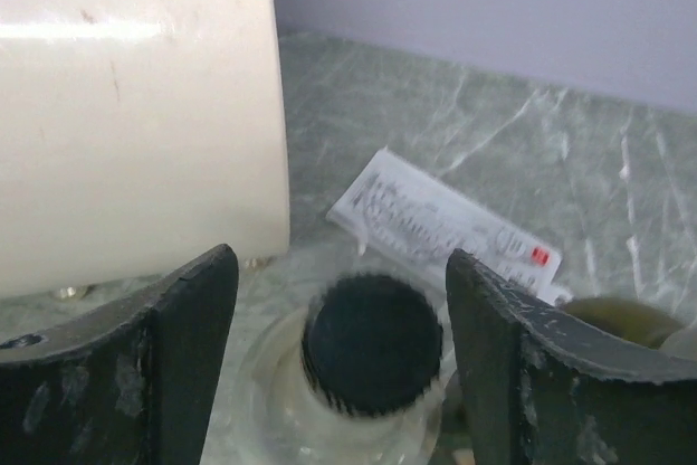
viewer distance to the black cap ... 3.7 inches
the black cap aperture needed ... 1.1 inches
